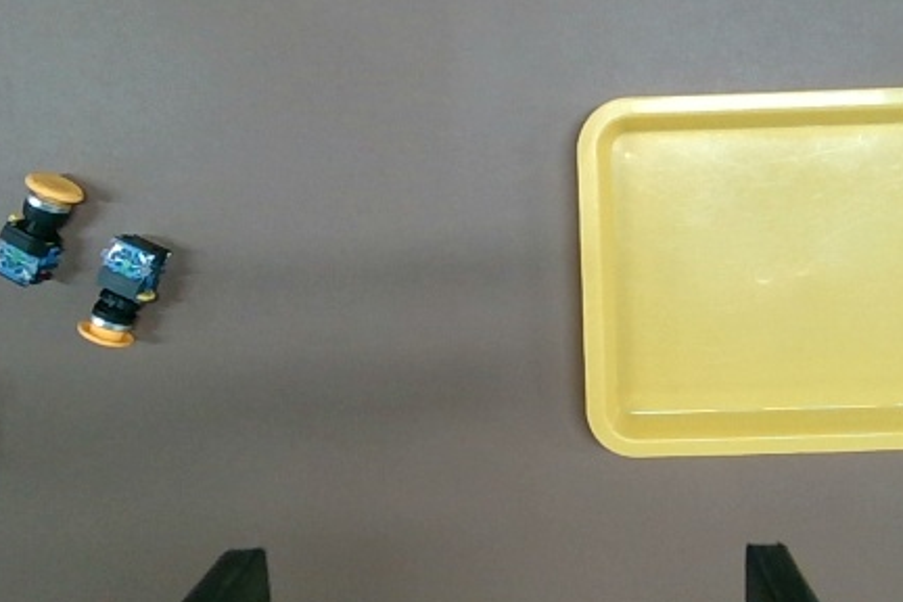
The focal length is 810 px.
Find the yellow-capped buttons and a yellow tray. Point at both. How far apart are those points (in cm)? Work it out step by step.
Yellow-capped buttons: pixel (36, 228), depth: about 59.3 cm
Yellow tray: pixel (816, 270), depth: about 60.6 cm
Difference in the image plane: about 58.0 cm
Depth difference = 60.6 - 59.3 = 1.3 cm
Straight-line distance = sqrt(difference in the image plane^2 + depth difference^2) = sqrt(58.0^2 + 1.3^2) = 58.0 cm
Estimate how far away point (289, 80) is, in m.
0.597
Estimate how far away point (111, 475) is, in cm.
64.8
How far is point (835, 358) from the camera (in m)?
0.615
